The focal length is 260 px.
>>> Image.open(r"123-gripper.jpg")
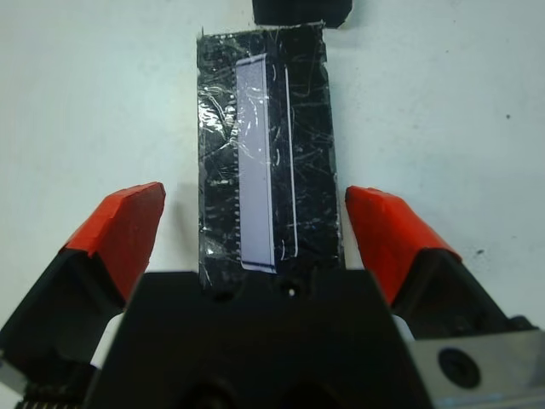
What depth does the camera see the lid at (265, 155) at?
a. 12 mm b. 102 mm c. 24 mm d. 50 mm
b. 102 mm
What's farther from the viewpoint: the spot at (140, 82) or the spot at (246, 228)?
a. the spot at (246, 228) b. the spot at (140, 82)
b. the spot at (140, 82)
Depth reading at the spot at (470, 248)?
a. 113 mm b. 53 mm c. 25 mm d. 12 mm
a. 113 mm
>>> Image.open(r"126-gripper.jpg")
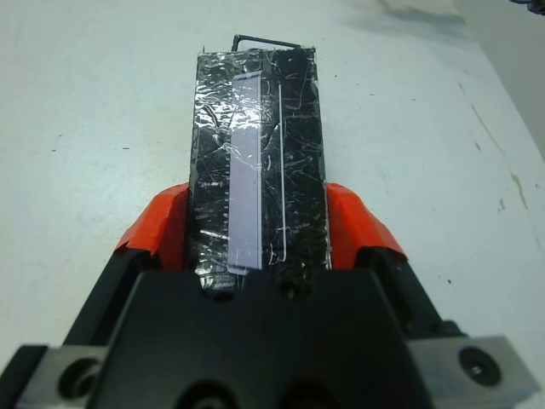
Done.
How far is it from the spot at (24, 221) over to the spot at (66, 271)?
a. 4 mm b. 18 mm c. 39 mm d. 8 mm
c. 39 mm
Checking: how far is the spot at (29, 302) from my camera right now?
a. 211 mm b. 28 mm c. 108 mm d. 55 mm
c. 108 mm
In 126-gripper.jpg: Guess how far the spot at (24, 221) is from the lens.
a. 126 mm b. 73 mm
a. 126 mm
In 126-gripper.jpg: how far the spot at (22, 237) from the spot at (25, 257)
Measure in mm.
11 mm.
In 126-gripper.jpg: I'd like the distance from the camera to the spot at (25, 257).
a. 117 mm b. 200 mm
a. 117 mm
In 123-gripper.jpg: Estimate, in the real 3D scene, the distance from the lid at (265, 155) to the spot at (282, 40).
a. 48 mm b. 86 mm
a. 48 mm
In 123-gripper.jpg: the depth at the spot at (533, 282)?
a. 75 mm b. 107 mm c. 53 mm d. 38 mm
b. 107 mm
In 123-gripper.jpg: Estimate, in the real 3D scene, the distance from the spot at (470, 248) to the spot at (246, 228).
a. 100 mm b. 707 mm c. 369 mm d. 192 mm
a. 100 mm
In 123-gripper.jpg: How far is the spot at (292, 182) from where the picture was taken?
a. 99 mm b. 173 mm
a. 99 mm
